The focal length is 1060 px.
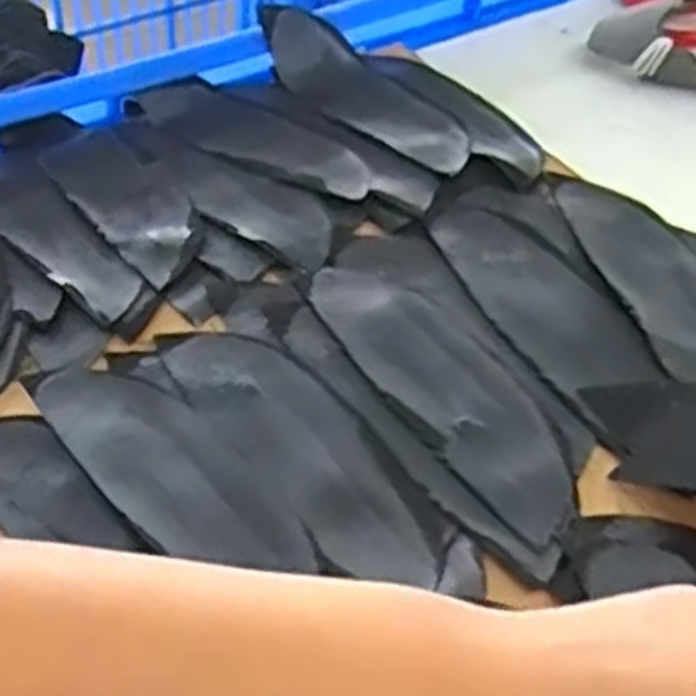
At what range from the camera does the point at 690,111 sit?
565 millimetres

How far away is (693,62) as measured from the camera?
583 mm

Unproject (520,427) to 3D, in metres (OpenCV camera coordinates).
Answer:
(0.060, 0.028, 0.391)

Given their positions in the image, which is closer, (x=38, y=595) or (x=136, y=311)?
(x=38, y=595)

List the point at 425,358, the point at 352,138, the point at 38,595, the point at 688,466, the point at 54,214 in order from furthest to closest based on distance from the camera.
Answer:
the point at 352,138 > the point at 54,214 > the point at 425,358 > the point at 688,466 > the point at 38,595

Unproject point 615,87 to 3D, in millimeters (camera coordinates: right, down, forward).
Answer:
(138, -137, 579)

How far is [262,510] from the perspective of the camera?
35.2 centimetres

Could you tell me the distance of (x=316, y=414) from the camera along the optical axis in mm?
386

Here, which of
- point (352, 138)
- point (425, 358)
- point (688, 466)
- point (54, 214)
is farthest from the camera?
point (352, 138)

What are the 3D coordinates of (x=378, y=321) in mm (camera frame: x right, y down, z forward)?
(11, -11, 423)

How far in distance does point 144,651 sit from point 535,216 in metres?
0.30

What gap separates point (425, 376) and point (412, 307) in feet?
0.13

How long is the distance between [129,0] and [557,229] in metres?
0.68

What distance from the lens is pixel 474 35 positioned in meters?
0.63

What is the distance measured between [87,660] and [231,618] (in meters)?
0.03

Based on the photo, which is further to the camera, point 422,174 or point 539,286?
point 422,174

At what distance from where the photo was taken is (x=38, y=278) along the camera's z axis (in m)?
0.43

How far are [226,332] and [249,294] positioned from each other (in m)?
0.02

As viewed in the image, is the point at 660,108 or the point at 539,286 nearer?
the point at 539,286

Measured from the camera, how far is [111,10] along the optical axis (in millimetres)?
1004

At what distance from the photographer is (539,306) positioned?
0.43 m

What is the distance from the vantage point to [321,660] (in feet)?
0.77

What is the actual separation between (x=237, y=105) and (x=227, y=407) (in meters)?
0.21
